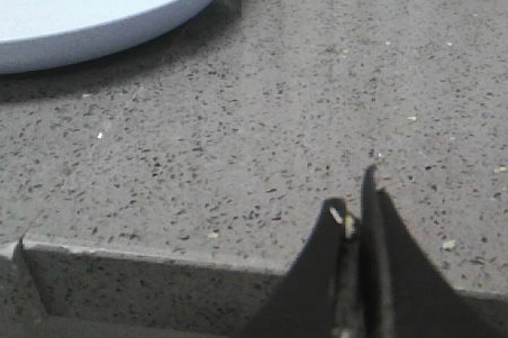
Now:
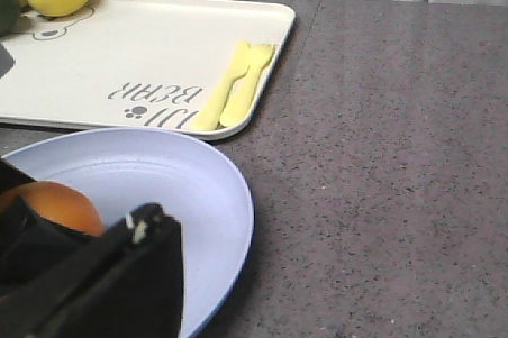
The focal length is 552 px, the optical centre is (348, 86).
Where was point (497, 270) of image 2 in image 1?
[500, 18]
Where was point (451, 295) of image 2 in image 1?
[451, 31]
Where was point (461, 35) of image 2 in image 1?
out of view
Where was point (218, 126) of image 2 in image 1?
out of view
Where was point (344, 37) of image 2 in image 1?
out of view
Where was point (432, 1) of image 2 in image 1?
out of view
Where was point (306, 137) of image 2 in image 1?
out of view
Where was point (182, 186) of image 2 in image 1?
out of view
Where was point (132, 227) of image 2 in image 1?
on the gripper
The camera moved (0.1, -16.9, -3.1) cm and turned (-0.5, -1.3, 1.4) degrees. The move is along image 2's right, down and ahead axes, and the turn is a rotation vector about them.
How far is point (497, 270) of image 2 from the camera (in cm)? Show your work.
Match in image 1: (500, 18)
Lens distortion: small
Corrected for the turn = (500, 18) rotated by (0.5, 1.3, -1.4) degrees = (512, 9)
Parallax in y = 9 - 270 = -261 px
Pixels from centre = 9 - 86 = -77 px
Depth = (focal length * move down - pixels from centre * move ahead) / parallax = (552 * (-16.9) - (-77) * (-3.1)) / (-261) = (-9328.8 - 238.7) / (-261) = -9567.5 / (-261) = 36.7 cm
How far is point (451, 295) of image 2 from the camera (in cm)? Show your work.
Match in image 1: (451, 31)
Lens distortion: small
Corrected for the turn = (451, 31) rotated by (0.5, 1.3, -1.4) degrees = (463, 23)
Parallax in y = 23 - 295 = -272 px
Pixels from centre = 23 - 86 = -63 px
Depth = (focal length * move down - pixels from centre * move ahead) / parallax = (552 * (-16.9) - (-63) * (-3.1)) / (-272) = (-9328.8 - 195.3) / (-272) = -9524.1 / (-272) = 35.0 cm
